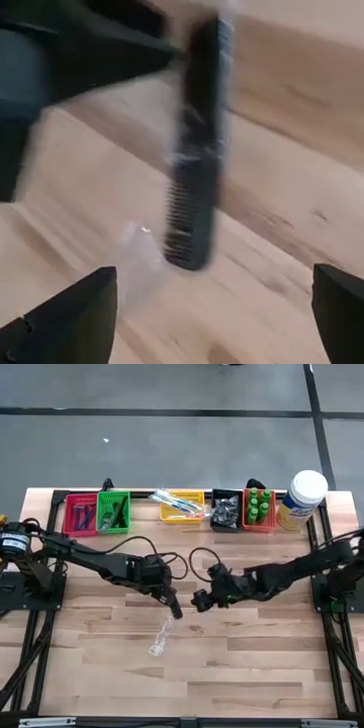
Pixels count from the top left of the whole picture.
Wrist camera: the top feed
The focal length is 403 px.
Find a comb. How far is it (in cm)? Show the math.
Location: (190, 173)
Edges: (186, 268), (216, 13)
Size in pixels = √((216 − 186)² + (268 − 13)²) = 257 px
True size ≈ 13.3 cm
Depth = focal length × true size ÷ size in pixels = 403 × 13.3 ÷ 257 = 20.9 cm
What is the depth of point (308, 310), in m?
0.17
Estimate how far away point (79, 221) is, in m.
0.27
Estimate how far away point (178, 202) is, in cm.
21.6
